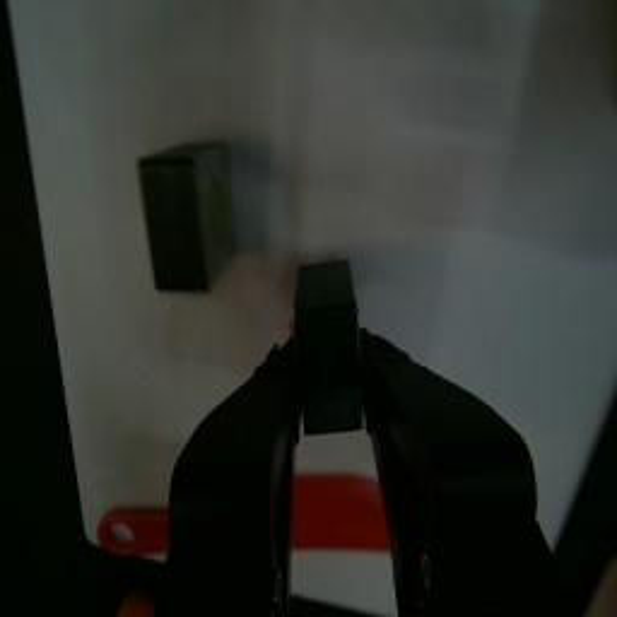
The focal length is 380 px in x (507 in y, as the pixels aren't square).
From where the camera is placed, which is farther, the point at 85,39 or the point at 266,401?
the point at 85,39

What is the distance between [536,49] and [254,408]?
0.145 meters

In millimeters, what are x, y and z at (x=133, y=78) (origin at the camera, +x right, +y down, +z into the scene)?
(-76, -74, 160)

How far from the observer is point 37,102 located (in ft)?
0.546

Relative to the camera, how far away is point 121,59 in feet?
0.517

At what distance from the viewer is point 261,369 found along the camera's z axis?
0.371 ft

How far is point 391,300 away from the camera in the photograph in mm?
181

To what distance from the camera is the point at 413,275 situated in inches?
6.97

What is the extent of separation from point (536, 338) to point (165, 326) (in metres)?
0.185

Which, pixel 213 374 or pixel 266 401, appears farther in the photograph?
pixel 213 374

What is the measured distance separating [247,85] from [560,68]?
0.123m

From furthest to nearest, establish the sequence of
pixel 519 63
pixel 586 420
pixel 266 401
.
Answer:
pixel 586 420 > pixel 519 63 > pixel 266 401

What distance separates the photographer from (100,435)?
22.5 centimetres

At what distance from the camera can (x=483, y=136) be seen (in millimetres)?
155

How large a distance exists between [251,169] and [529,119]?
0.380 ft

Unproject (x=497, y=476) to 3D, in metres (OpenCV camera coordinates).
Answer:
(0.035, 0.024, 0.071)

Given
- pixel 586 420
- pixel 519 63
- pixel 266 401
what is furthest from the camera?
pixel 586 420

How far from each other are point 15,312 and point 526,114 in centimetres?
25.8

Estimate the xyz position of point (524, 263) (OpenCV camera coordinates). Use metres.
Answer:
(0.097, -0.015, 0.169)

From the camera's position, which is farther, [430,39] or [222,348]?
[222,348]

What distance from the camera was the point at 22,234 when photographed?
18.6cm

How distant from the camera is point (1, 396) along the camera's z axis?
221mm

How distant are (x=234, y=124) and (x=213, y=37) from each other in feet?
0.085
